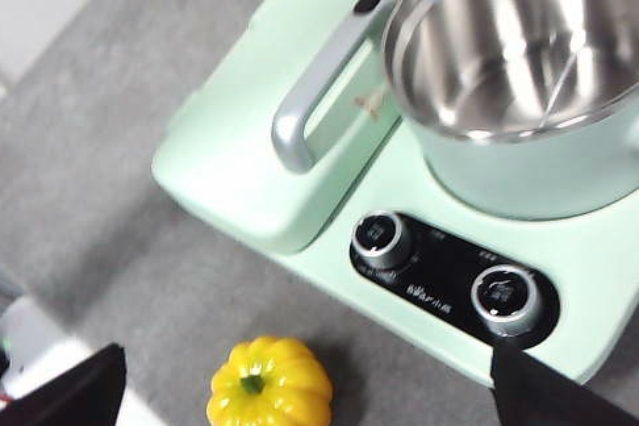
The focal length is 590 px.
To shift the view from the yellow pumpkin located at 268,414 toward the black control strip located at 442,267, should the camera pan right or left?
right
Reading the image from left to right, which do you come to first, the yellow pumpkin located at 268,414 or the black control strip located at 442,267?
the yellow pumpkin
